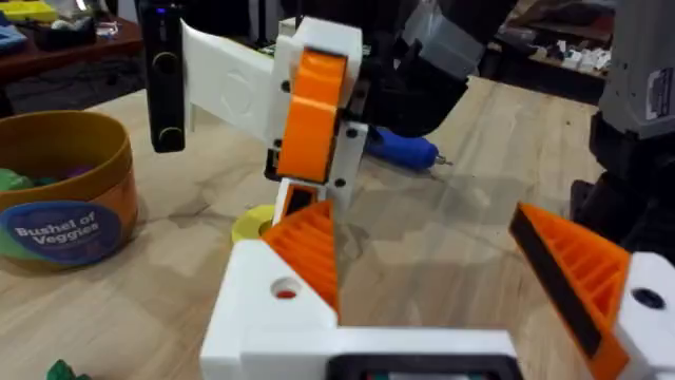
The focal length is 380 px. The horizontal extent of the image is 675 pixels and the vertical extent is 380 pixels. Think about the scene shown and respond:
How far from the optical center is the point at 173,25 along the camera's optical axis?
0.279m

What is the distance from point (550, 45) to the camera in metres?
1.563

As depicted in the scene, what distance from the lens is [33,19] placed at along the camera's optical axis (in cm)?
127.9

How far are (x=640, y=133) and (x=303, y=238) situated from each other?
1.110ft

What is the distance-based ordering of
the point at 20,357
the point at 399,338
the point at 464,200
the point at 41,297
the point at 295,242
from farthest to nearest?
the point at 464,200 → the point at 41,297 → the point at 20,357 → the point at 295,242 → the point at 399,338

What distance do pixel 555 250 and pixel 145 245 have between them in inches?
14.03

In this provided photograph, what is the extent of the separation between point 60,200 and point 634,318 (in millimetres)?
360

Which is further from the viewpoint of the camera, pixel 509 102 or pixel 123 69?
pixel 123 69

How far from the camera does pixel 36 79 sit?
2859 millimetres

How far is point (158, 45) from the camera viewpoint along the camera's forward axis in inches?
11.18

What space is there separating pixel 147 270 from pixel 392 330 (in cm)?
31.8

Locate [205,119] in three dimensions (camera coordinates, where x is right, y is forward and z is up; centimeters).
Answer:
(-20.6, 61.2, 11.8)

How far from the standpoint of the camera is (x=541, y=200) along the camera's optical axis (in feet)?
1.688

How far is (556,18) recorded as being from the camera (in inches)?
65.05

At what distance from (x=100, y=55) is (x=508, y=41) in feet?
4.673

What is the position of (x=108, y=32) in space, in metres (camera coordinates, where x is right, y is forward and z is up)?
(-0.747, 1.266, 0.533)

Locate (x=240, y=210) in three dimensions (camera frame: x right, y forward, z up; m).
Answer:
(-0.107, 0.439, -0.019)

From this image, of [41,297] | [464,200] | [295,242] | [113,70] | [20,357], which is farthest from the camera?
[113,70]

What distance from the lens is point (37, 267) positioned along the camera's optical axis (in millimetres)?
332

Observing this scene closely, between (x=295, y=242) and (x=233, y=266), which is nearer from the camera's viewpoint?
(x=233, y=266)

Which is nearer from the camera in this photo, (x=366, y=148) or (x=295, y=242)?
(x=295, y=242)

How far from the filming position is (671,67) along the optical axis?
307mm

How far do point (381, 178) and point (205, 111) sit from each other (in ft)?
1.055
